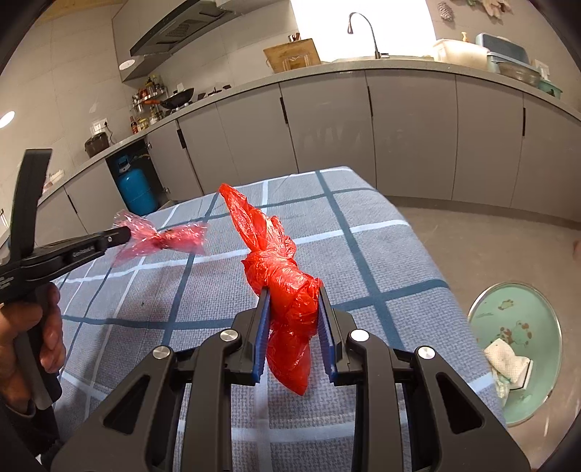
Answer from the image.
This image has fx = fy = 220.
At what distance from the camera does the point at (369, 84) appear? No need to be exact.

about 78cm

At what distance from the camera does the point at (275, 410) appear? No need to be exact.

about 12cm

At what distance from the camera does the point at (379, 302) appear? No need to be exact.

about 18cm

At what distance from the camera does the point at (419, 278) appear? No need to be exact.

about 19cm

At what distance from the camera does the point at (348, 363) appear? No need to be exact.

about 7cm

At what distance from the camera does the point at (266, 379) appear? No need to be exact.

about 15cm

